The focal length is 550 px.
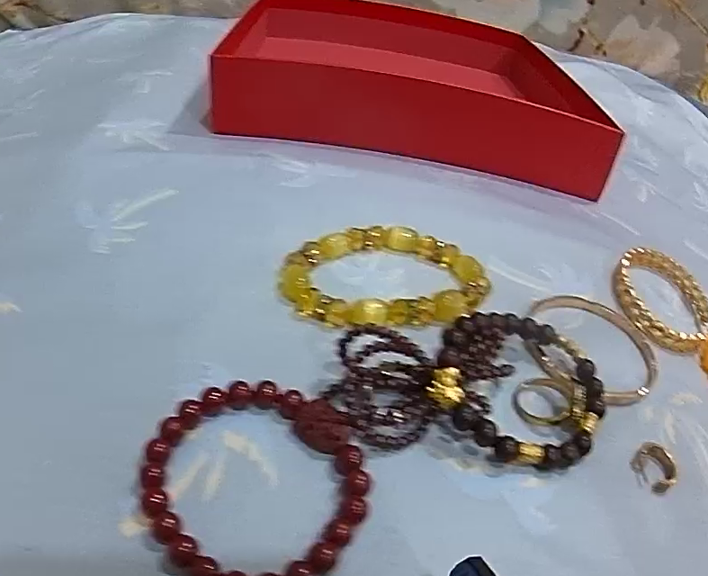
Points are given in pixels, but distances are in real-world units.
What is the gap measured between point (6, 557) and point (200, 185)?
184 mm

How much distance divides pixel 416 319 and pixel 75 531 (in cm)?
13.2

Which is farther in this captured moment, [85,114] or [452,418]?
[85,114]

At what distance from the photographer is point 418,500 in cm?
14.1

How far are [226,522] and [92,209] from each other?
0.161 metres

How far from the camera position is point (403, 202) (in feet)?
0.859

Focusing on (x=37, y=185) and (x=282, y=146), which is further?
(x=282, y=146)

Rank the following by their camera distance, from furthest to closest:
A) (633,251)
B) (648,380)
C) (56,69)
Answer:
1. (56,69)
2. (633,251)
3. (648,380)

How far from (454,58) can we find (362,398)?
0.439m

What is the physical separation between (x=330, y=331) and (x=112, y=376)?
7.3 cm

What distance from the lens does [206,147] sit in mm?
282

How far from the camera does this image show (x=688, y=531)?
0.147 metres

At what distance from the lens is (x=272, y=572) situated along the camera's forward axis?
11.7 cm

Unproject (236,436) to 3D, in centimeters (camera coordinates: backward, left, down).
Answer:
(-14.6, 3.2, 4.1)

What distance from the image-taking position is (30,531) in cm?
10.9

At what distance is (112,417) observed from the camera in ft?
0.466

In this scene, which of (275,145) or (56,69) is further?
(56,69)

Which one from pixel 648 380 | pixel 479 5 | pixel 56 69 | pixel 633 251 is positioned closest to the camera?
pixel 648 380

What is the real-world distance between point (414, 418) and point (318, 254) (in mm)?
81

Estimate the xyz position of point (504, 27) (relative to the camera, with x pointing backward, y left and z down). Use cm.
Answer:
(-62.8, -20.2, -33.0)

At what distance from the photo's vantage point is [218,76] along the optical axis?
0.936ft

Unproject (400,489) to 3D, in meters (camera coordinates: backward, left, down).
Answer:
(-0.143, -0.014, 0.053)

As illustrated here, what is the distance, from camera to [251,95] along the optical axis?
29.3cm
